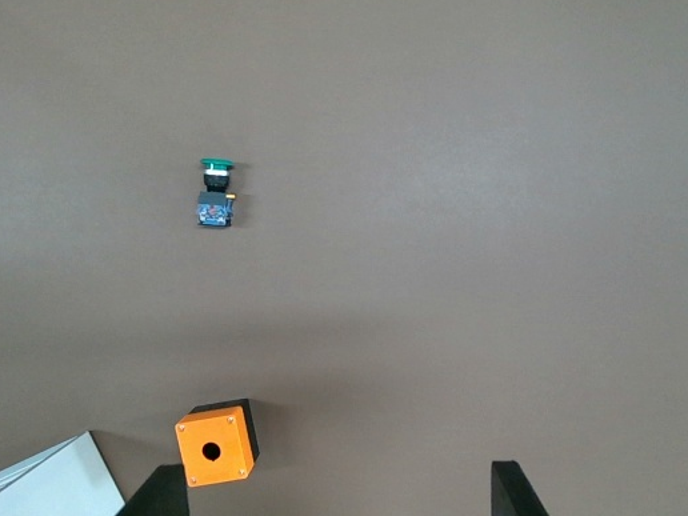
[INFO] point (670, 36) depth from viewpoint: 23.3 in
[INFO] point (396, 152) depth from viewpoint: 24.6 in
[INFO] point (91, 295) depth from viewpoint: 26.2 in
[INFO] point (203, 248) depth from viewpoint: 25.6 in
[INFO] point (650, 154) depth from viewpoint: 23.7 in
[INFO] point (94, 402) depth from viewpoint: 26.5 in
